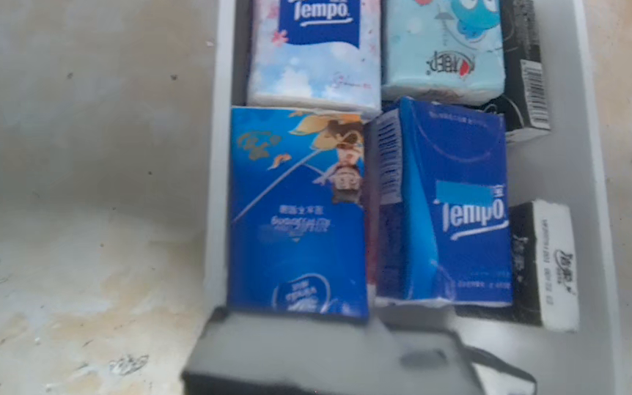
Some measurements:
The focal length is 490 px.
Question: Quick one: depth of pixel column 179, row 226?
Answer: Roughly 226 millimeters.

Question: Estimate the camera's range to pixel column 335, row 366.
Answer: Roughly 76 millimeters.

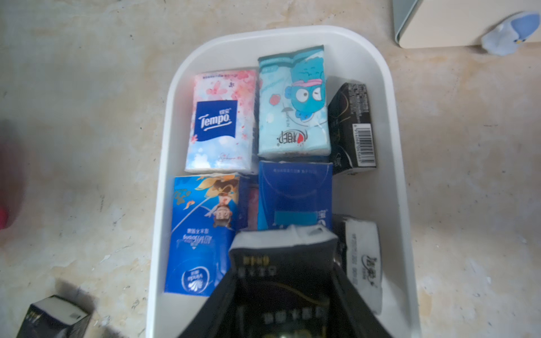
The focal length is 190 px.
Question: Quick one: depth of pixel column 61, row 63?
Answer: Roughly 244 millimeters.

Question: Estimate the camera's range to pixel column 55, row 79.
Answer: Roughly 240 millimeters.

